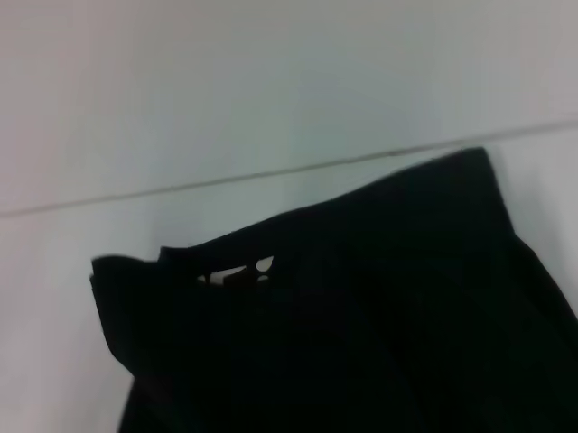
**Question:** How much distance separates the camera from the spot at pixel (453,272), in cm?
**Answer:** approx. 30.7 cm

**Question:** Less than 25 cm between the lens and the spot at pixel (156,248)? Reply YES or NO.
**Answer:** NO

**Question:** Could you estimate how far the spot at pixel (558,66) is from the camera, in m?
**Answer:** approx. 0.338 m

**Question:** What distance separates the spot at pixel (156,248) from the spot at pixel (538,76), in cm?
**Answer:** approx. 30.4 cm

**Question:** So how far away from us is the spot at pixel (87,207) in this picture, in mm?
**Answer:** approx. 519 mm

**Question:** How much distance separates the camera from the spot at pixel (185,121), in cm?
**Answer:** approx. 50.2 cm

